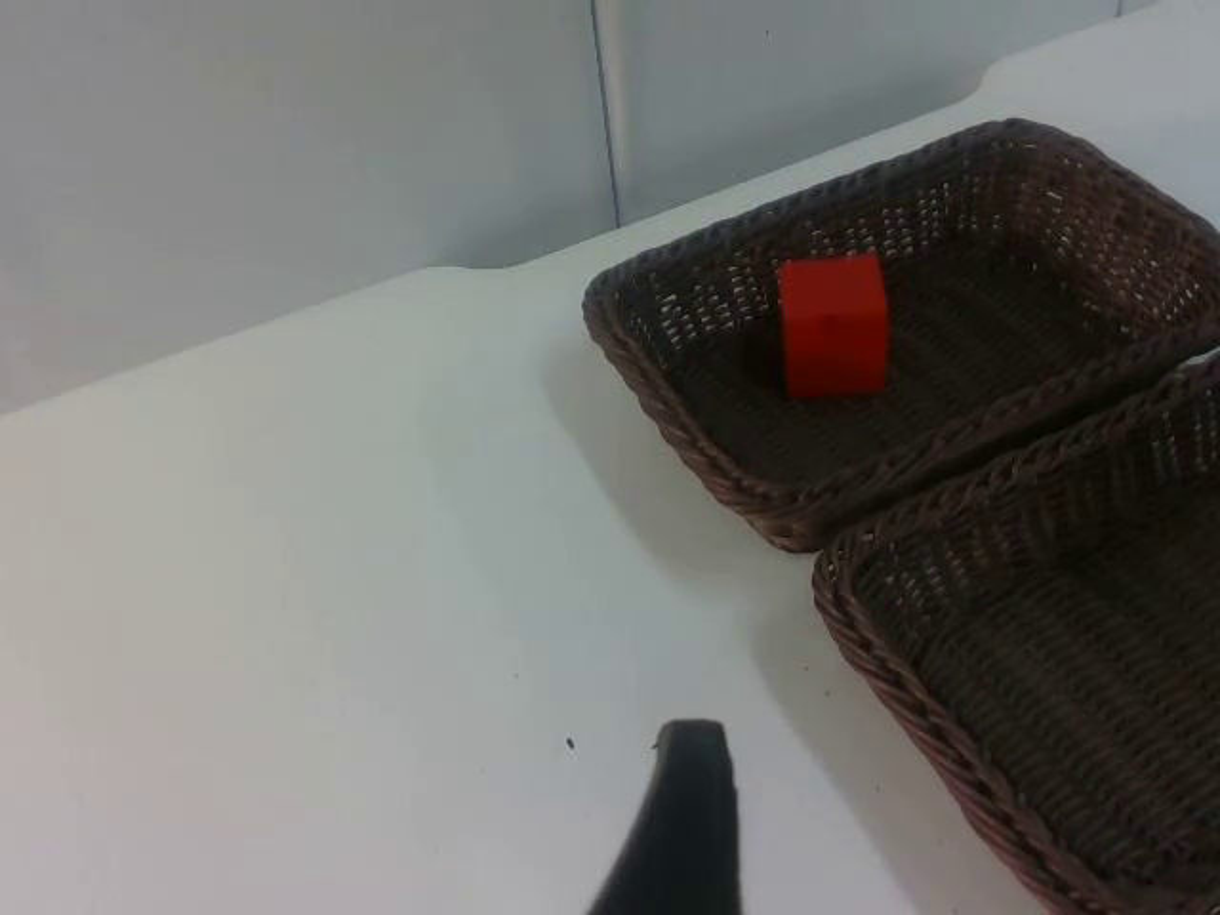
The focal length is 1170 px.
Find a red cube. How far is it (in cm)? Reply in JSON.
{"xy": [832, 300], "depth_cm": 56.1}
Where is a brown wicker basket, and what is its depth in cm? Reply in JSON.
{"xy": [1049, 281], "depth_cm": 63.6}
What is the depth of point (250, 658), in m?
0.542
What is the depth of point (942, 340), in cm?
61.3
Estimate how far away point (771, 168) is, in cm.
79.5
